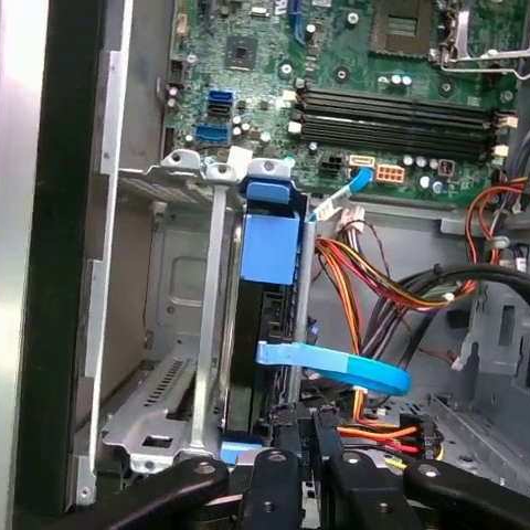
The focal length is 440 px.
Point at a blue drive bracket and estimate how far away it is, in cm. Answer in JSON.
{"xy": [370, 374], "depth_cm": 16.8}
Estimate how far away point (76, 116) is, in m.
0.15
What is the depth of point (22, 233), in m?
0.33
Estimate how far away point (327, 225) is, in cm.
32.1
